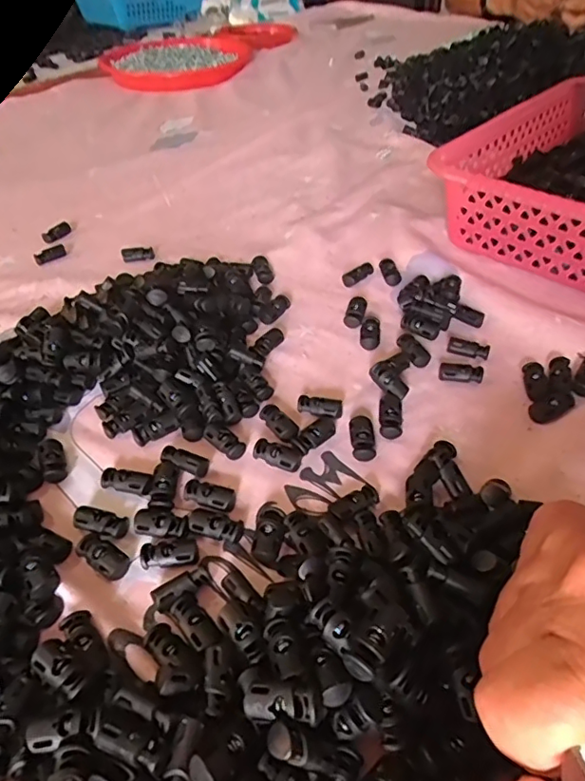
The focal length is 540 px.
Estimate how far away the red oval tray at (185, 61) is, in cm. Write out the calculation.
Edges: (100, 68), (253, 50)
Real size ≈ 26.2 cm
Apparent size = √((253 - 100)² + (68 - 50)²) = 154 px
Depth = focal length · real size / apparent size = 540 · 26.2 / 154 = 91.9 cm
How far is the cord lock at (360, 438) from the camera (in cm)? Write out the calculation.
Edges: (358, 415), (366, 461)
Real size ≈ 2.8 cm
Apparent size = √((366 - 358)² + (461 - 415)²) = 47 px
Depth = focal length · real size / apparent size = 540 · 2.8 / 47 = 32.2 cm
